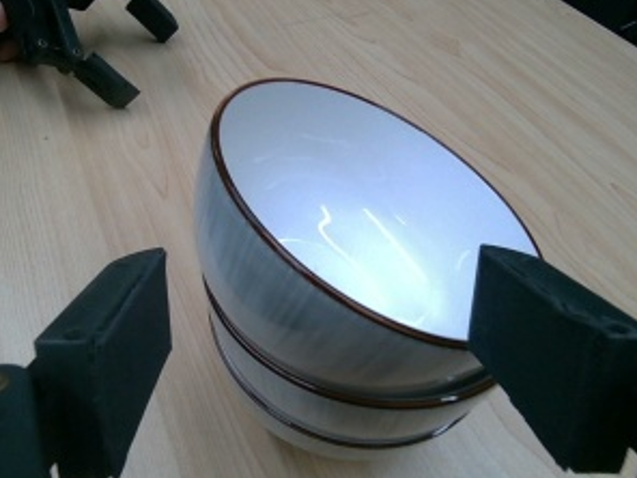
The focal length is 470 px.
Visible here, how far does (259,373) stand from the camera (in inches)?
5.47

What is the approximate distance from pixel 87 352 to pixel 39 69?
14.64 inches

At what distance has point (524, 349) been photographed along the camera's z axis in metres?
0.084

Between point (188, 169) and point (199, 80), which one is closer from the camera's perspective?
point (188, 169)

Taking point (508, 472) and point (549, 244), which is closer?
point (508, 472)

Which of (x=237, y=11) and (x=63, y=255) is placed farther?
(x=237, y=11)

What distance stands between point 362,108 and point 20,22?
239mm

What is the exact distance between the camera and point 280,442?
21.0 cm

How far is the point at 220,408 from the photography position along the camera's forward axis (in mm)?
214

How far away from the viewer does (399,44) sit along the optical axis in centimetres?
43.3

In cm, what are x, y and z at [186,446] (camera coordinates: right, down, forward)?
(-5.9, 9.2, 20.2)

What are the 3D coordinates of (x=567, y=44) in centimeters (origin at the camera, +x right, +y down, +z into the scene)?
(23.8, -18.8, 46.8)

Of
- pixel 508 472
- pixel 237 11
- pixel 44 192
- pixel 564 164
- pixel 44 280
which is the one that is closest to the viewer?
pixel 508 472

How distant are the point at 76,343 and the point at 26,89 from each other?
13.82 inches

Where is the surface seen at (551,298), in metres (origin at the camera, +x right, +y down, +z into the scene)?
(0.038, 0.010, 0.079)

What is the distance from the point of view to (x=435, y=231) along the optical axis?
19.2 centimetres

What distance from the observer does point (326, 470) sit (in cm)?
20.6

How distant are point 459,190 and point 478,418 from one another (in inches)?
4.49

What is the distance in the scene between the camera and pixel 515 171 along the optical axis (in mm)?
343

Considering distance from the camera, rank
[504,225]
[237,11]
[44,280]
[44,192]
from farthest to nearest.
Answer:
[237,11]
[44,192]
[44,280]
[504,225]

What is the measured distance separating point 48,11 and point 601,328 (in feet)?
1.135

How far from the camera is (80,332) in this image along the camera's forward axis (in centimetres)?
6.4

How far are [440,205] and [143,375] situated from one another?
0.144 m
